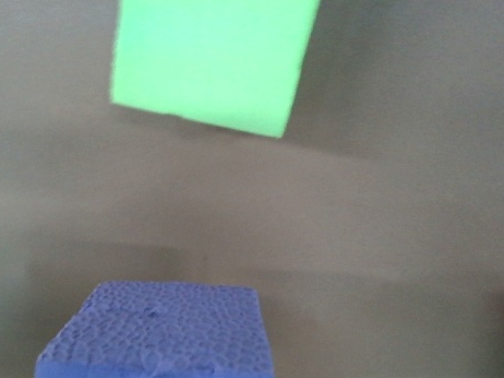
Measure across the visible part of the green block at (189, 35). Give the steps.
Actual span ≈ 5.8 cm
Endpoints: (116, 27), (306, 49)
Span in pixels = √((306 − 116)² + (49 − 27)²) = 191 px
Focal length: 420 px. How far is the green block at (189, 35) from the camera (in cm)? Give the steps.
Distance = focal length × actual span ÷ span in pixels = 420 × 5.8 ÷ 191 = 12.8 cm
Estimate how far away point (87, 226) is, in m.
0.229
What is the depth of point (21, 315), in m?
0.262
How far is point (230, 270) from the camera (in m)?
0.221
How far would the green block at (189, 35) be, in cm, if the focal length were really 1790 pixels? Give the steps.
Distance = focal length × actual span ÷ span in pixels = 1790 × 5.8 ÷ 191 = 54.4 cm
